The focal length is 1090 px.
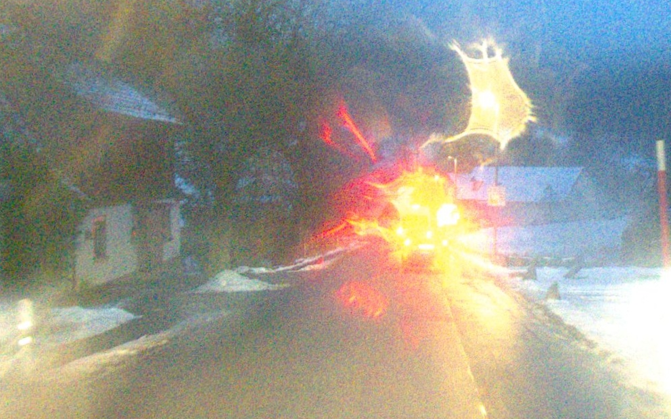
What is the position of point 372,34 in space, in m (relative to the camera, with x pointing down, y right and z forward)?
(-4.53, 1.00, 29.88)

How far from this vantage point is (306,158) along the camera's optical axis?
69650 mm

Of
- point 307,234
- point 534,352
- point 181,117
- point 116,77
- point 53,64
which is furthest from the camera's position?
point 307,234

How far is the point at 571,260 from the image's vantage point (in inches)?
1433

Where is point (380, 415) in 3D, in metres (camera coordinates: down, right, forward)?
(1.67, 0.38, 9.27)

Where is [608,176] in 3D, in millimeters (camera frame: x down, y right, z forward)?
(-339, 2844, 11192)

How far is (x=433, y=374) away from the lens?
11.6m

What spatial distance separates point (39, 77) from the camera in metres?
16.8

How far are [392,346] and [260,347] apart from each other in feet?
6.04

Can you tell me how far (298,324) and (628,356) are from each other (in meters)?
6.56

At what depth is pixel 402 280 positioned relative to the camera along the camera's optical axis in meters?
36.8

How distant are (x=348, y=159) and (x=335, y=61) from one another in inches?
1482

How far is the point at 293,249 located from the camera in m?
60.6

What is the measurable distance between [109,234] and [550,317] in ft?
61.7

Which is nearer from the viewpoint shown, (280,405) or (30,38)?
(280,405)

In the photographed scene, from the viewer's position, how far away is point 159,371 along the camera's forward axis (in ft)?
42.1

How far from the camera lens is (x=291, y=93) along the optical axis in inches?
1268

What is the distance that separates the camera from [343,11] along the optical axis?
30188mm

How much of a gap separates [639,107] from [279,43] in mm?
20064

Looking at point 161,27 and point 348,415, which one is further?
point 161,27

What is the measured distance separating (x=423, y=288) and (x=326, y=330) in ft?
65.9

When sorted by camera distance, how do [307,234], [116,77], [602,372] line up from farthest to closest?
[307,234]
[116,77]
[602,372]

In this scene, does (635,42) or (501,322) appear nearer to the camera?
(635,42)
